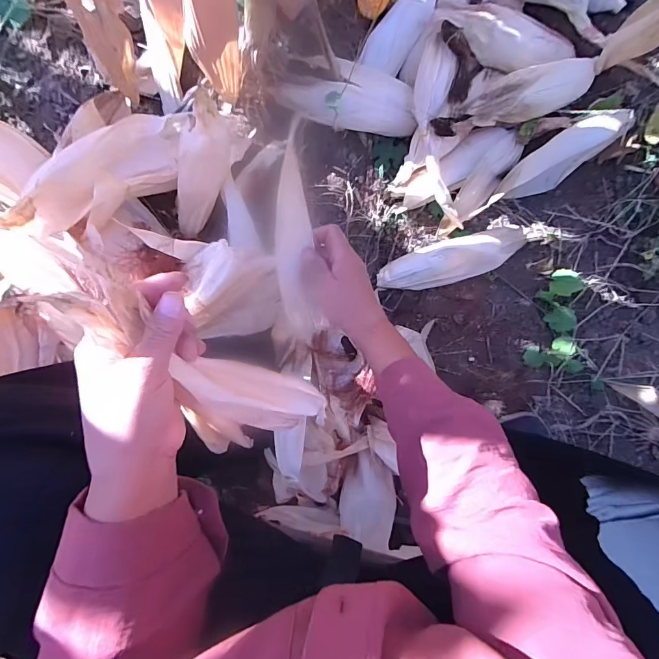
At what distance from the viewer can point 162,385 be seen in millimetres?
241

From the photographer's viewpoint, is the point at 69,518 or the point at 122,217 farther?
the point at 122,217

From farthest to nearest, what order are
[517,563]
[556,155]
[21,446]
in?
[556,155], [21,446], [517,563]

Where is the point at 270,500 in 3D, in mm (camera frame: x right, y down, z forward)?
(-98, 286, 645)

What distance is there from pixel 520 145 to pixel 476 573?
0.615 metres

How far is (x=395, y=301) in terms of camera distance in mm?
655

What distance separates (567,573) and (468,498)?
0.084 m

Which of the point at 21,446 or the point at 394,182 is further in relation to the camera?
the point at 394,182

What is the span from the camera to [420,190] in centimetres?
62.6

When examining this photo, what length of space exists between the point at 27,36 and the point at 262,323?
23.15 inches

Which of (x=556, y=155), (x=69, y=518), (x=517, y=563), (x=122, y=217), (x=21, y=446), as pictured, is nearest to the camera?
(x=69, y=518)

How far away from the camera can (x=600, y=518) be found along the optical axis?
0.360 metres

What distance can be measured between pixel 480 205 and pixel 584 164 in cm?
16.8

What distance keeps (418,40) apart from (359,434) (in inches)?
25.01

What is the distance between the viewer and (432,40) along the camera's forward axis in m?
0.587

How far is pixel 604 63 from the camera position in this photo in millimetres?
575

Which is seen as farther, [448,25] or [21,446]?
[448,25]

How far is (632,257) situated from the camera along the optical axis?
601 millimetres

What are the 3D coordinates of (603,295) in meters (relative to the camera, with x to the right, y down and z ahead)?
(0.452, -0.056, 0.637)

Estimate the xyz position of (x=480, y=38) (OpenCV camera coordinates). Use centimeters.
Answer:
(22.5, -43.4, 57.5)

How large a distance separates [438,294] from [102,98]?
1.857 ft

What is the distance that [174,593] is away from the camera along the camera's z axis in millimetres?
265

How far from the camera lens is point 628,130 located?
580 mm
